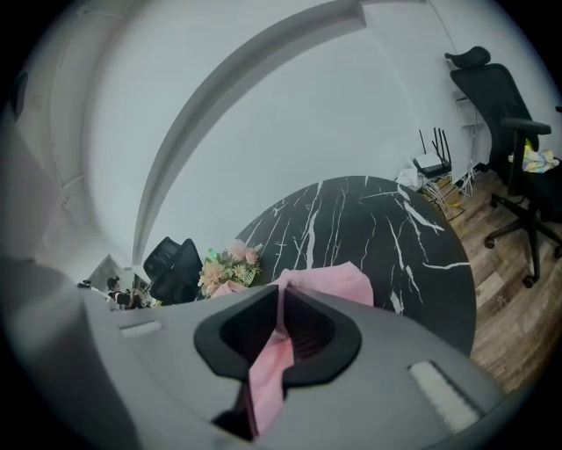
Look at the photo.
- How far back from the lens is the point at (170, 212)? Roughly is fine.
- 1.10 metres
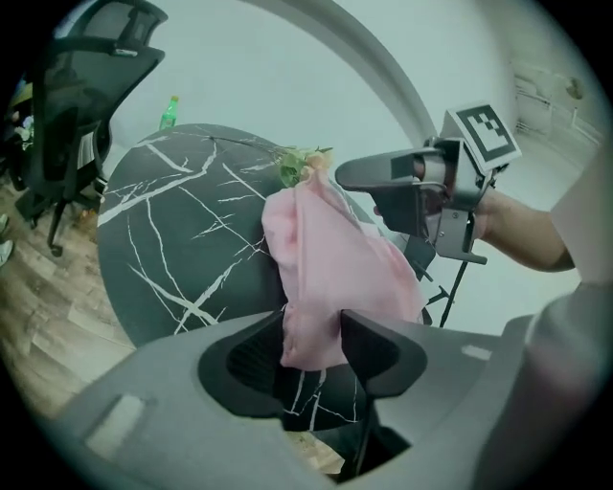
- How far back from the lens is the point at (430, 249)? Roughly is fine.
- 1.35 metres
